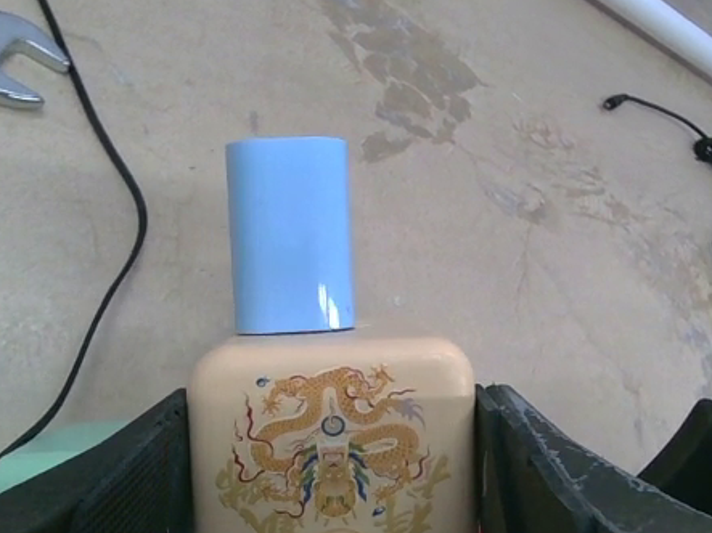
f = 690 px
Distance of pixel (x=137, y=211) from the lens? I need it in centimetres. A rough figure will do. 23
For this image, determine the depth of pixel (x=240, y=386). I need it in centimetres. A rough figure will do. 13
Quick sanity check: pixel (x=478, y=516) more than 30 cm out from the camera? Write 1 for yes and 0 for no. 0
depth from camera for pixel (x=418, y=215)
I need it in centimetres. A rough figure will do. 31
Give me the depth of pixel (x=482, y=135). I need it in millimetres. 364
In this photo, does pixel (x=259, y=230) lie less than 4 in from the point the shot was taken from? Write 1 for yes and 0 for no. 0
